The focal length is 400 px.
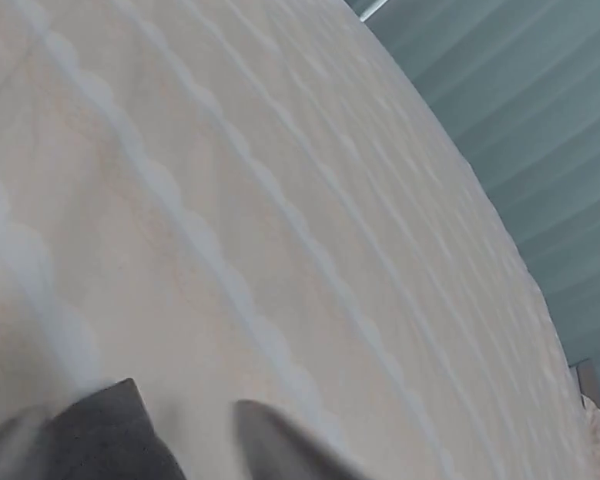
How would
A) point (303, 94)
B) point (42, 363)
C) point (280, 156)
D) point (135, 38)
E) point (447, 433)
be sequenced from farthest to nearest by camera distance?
point (303, 94)
point (447, 433)
point (280, 156)
point (135, 38)
point (42, 363)

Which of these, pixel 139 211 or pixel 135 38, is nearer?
pixel 139 211

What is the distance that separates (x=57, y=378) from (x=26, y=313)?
0.86 inches

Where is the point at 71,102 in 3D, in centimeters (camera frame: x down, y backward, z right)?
(-6.0, -14.4, -9.4)

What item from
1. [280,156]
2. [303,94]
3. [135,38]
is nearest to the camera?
[135,38]

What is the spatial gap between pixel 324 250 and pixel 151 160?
12.3 centimetres

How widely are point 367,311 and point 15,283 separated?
0.208m

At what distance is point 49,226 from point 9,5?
0.123 m

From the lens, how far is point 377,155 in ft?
1.390

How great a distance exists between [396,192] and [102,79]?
0.312m

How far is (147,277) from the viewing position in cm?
14.1

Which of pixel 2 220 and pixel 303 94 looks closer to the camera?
pixel 2 220

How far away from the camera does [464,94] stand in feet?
3.877

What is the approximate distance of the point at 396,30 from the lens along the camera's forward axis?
45.59 inches

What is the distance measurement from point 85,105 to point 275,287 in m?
0.124

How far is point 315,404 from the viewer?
18.8cm

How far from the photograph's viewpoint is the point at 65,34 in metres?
0.158

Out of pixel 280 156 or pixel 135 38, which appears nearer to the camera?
pixel 135 38

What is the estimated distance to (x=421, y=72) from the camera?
119.3 cm

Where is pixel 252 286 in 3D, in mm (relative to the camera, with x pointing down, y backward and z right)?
(21, -186, -21)

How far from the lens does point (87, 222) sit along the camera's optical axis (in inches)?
5.06

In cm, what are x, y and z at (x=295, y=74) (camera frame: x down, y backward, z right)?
(-15.0, -35.8, 0.2)

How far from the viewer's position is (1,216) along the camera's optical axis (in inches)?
4.02
